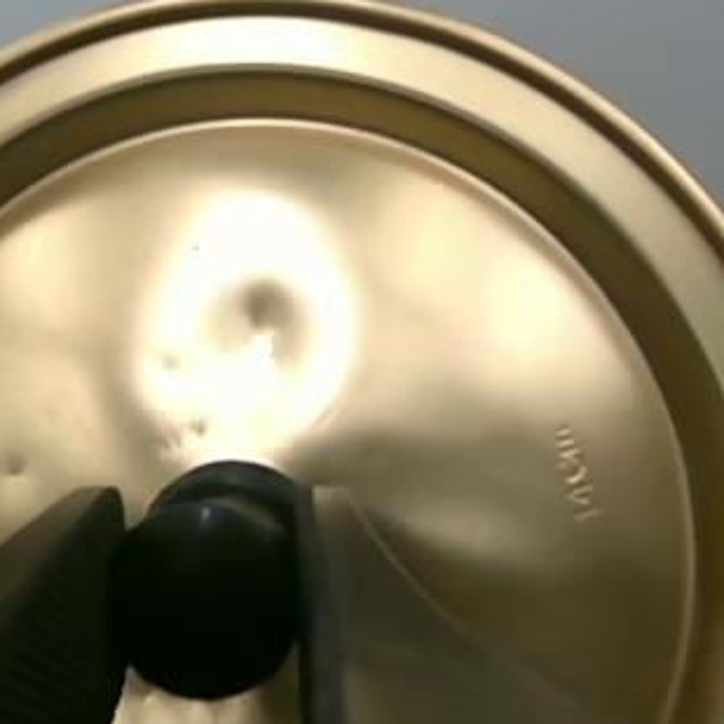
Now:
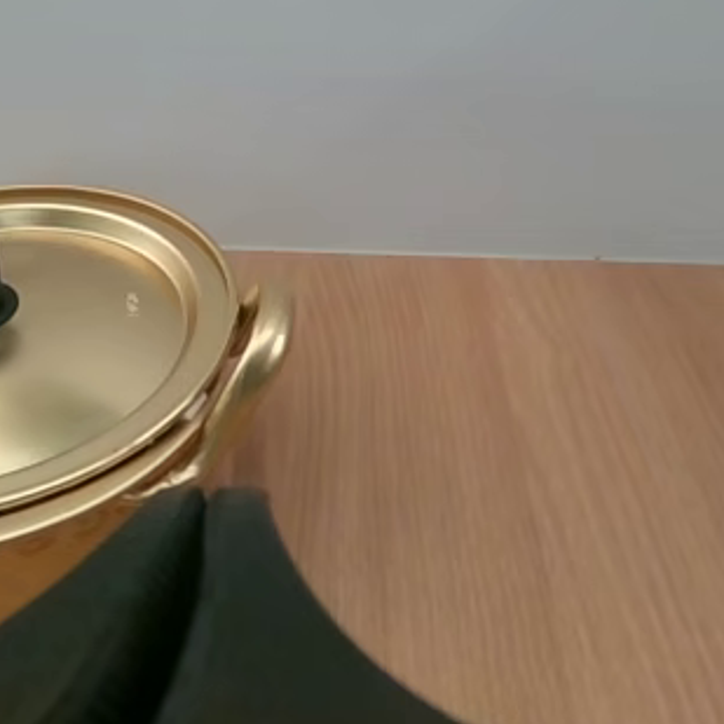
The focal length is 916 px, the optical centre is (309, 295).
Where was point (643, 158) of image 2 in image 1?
out of view
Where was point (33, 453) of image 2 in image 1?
out of view
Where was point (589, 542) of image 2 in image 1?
out of view
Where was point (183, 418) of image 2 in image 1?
out of view
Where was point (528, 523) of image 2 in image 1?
out of view
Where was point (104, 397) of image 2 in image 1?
out of view
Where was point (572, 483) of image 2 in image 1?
out of view
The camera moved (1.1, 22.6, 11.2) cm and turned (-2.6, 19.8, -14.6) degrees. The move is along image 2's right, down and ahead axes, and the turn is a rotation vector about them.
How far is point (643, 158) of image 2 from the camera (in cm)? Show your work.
Match in image 1: out of view, so can't triangulate
Depth ≈ 46.1 cm
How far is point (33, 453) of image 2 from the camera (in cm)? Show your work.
Match in image 1: out of view, so can't triangulate
Depth ≈ 23.8 cm
